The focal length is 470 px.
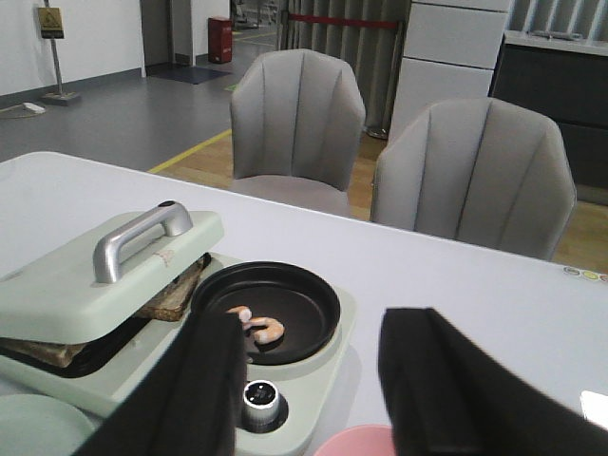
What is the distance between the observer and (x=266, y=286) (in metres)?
0.58

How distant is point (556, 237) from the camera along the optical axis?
3.608 ft

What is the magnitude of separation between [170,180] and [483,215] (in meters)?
0.80

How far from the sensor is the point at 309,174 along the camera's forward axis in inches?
72.30

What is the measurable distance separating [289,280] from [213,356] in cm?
49.5

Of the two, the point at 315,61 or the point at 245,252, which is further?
the point at 315,61

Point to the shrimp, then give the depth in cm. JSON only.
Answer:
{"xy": [262, 328], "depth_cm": 51.1}

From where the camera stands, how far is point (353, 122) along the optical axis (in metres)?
1.64

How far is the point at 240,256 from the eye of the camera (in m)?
0.75

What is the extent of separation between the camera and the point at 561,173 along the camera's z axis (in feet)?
3.60

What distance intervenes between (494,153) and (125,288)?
1.05m

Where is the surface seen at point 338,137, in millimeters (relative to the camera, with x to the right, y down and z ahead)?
(135, -290, 1700)

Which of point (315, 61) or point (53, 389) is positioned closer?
point (53, 389)

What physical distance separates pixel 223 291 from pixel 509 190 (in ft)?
2.97

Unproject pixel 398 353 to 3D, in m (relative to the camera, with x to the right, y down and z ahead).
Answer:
(0.019, 0.027, 0.091)

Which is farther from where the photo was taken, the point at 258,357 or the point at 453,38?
the point at 453,38

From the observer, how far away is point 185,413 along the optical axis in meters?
0.07

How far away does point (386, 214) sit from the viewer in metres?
1.26
